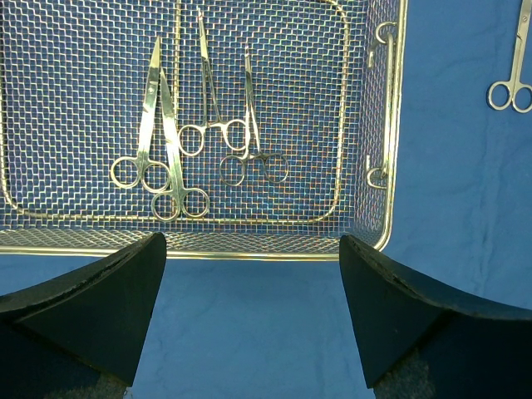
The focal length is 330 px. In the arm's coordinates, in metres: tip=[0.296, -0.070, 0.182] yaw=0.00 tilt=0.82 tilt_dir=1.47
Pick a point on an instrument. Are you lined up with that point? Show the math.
Instrument: at (512, 85)
Where the gripper would land if lowered straight down: (243, 210)
Error right in the image ~ 0.268 m
Error up in the image ~ 0.125 m
Image right, in the arm's axes = (cos(yaw), sin(yaw)) = (cos(0.00), sin(0.00)) = (1.000, 0.000)
Image up, in the arm's axes = (-sin(yaw), cos(yaw)) = (0.000, 1.000)
Move = error right * image right + error up * image up = 0.268 * (1.000, 0.000) + 0.125 * (0.000, 1.000) = (0.268, 0.125) m
Target = tip + move = (0.296, -0.070) + (0.268, 0.125) = (0.564, 0.055) m
Length of the move = sqrt(0.268**2 + 0.125**2) = 0.296 m
Lined up (within 0.02 m)? 0.296 >= 0.02, so no
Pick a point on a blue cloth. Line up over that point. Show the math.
Blue cloth: at (246, 330)
Where the gripper would land if lowered straight down: (243, 210)
Error right in the image ~ 0.003 m
Error up in the image ~ -0.120 m
Image right, in the arm's axes = (cos(yaw), sin(yaw)) = (cos(0.00), sin(0.00)) = (1.000, 0.000)
Image up, in the arm's axes = (-sin(yaw), cos(yaw)) = (0.000, 1.000)
Move = error right * image right + error up * image up = 0.003 * (1.000, 0.000) + (-0.120) * (0.000, 1.000) = (0.003, -0.120) m
Target = tip + move = (0.296, -0.070) + (0.003, -0.120) = (0.299, -0.190) m
Length of the move = sqrt(0.003**2 + (-0.120)**2) = 0.120 m
Lined up before the move (within 0.02 m)? 0.120 >= 0.02, so no
